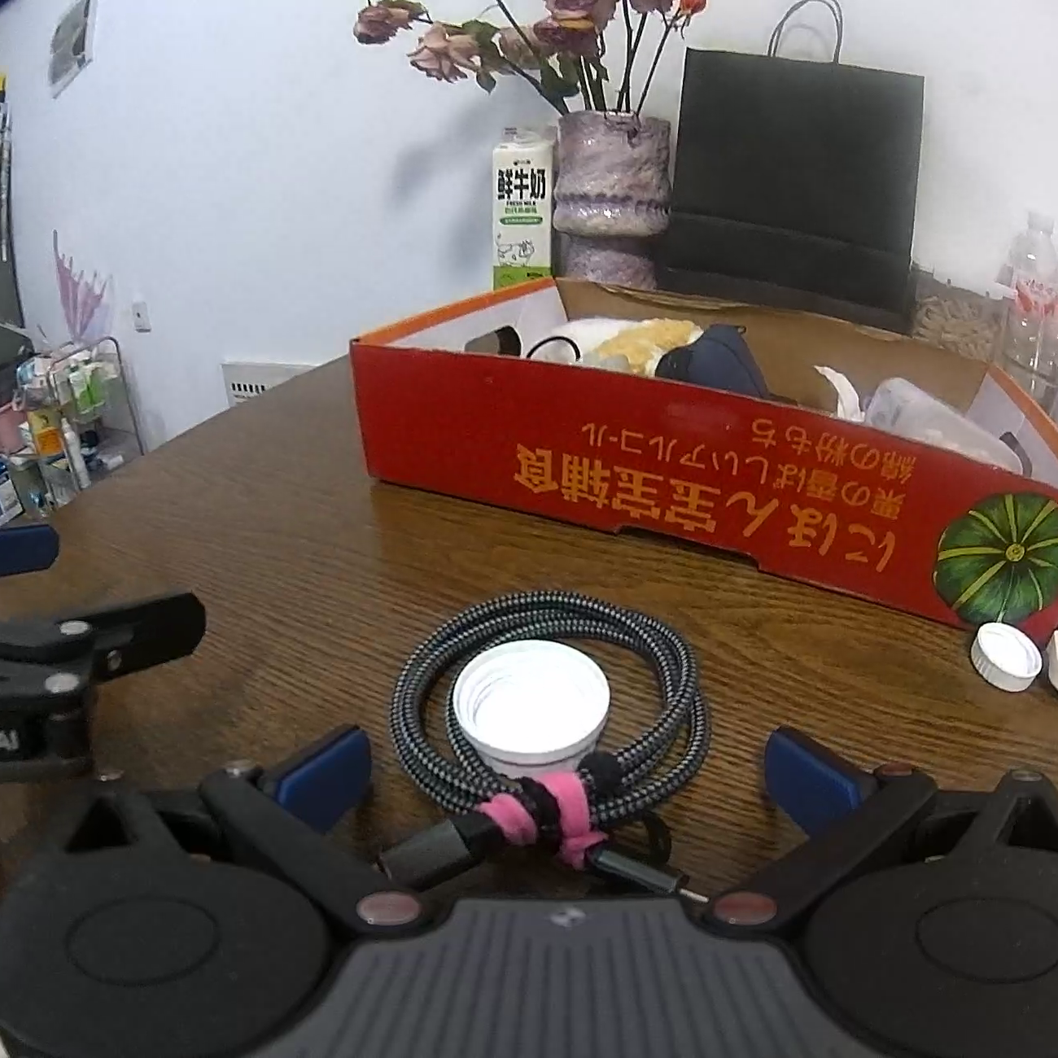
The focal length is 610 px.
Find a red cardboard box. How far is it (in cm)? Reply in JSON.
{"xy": [732, 497], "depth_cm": 21.8}
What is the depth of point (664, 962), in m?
0.048
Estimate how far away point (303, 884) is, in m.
0.059
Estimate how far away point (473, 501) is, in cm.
27.5
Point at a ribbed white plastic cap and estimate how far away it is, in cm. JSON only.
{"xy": [531, 713], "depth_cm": 15.8}
